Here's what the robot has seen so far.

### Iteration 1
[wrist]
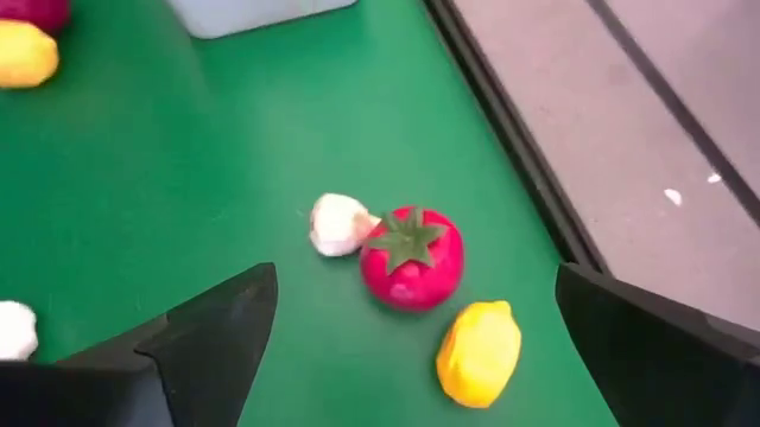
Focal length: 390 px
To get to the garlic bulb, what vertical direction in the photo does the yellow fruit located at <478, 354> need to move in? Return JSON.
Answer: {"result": "up"}

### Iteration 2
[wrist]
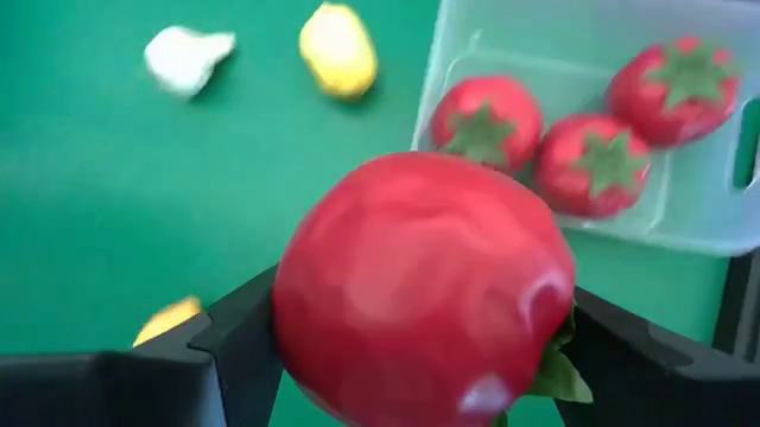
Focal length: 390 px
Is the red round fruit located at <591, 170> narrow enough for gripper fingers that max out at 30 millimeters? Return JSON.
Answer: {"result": false}
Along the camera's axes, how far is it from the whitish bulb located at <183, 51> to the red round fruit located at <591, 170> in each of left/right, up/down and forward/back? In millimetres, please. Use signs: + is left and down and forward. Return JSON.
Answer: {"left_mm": -274, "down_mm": 98, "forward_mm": -64}
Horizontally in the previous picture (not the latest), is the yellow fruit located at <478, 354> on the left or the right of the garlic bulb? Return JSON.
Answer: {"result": "right"}
